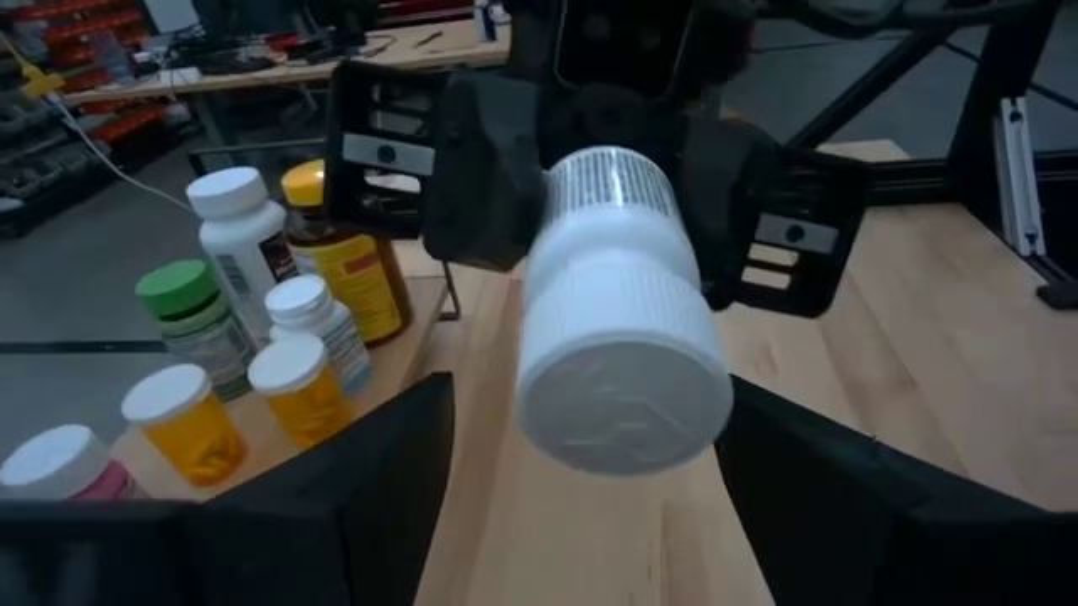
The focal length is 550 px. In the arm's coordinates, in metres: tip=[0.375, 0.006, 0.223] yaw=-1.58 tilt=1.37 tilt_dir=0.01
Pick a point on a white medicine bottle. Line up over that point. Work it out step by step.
White medicine bottle: pixel (615, 303)
Spot straight below the gripper: (593, 403)
Error right in the image ~ 0.004 m
Error up in the image ~ -0.014 m (measured parallel to the ground, though from here the point appears above the landing spot)
Image right, in the arm's axes = (cos(yaw), sin(yaw)) = (cos(-1.58), sin(-1.58)) = (-0.009, -1.000)
Image up, in the arm's axes = (-sin(yaw), cos(yaw)) = (1.000, -0.009)
Move = error right * image right + error up * image up = 0.004 * (-0.009, -1.000) + (-0.014) * (1.000, -0.009) = (-0.014, -0.004) m
Target = tip + move = (0.375, 0.006) + (-0.014, -0.004) = (0.361, 0.002) m
Distance to move = sqrt((-0.014)**2 + (-0.004)**2) = 0.015 m
Lined up before moving (within 0.02 m)? 0.015 < 0.02, so yes
